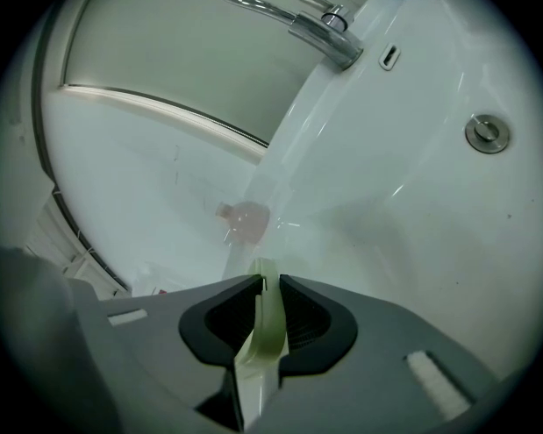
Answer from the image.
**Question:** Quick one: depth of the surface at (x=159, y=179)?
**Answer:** 0.309 meters.

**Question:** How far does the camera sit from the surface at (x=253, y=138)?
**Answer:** 0.357 meters.

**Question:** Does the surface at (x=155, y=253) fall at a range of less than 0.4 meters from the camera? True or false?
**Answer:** False.

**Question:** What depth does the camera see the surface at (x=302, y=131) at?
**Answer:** 0.188 meters.

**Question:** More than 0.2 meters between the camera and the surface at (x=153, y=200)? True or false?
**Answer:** True.

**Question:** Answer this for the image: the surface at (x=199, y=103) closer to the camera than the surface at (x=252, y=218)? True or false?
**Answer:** False.

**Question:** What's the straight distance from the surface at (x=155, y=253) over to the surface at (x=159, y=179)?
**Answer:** 0.516 meters.

